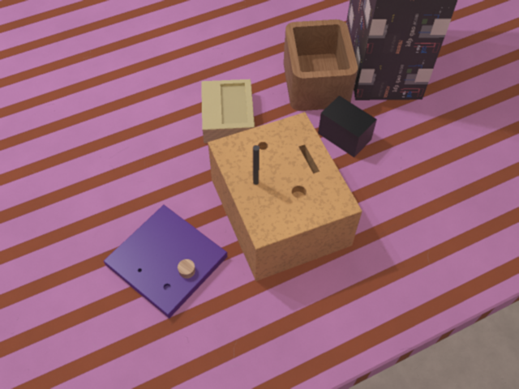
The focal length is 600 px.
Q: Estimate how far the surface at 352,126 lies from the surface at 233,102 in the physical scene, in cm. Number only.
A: 13
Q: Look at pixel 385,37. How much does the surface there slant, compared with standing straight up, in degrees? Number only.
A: 0
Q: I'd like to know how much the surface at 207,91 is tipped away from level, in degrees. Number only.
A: 0
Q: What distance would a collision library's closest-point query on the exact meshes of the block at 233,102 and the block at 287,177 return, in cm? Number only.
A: 3
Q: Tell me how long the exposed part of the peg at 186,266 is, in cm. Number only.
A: 1
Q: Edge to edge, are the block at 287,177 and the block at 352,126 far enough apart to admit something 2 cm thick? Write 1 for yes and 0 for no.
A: 1
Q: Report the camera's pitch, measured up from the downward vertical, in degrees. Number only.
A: 32
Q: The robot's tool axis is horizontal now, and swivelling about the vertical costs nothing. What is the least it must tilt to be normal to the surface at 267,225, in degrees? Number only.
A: 90
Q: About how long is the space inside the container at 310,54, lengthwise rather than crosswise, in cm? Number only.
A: 7
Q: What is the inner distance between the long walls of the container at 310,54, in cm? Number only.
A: 5
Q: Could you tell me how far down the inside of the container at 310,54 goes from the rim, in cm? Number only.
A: 4
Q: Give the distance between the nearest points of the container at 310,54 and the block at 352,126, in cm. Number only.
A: 1
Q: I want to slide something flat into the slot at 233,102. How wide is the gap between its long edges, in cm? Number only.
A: 3
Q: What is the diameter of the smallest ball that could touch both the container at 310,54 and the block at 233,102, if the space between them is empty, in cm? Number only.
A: 4
